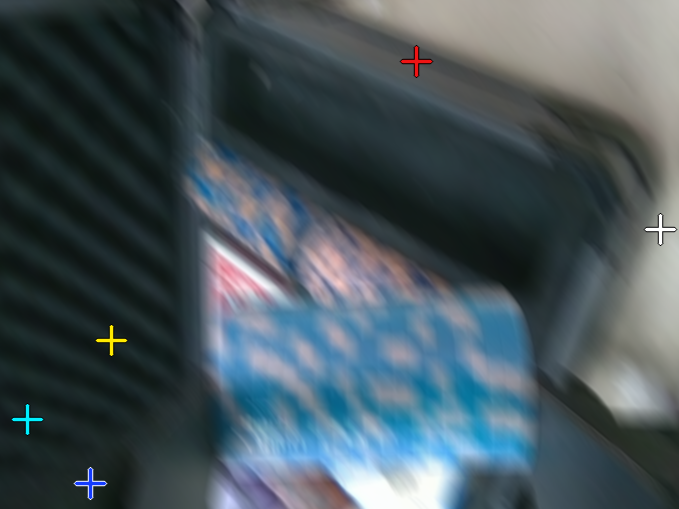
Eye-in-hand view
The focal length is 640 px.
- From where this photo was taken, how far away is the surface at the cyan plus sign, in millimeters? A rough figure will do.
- 374 mm
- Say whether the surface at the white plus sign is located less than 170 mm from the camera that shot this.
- No
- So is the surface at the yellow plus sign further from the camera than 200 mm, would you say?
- Yes
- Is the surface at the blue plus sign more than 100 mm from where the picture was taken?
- No
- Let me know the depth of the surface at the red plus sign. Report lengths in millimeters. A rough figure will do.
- 240 mm
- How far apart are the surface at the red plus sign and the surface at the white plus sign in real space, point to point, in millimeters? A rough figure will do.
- 110 mm
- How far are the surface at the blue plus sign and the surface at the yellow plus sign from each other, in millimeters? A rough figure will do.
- 321 mm
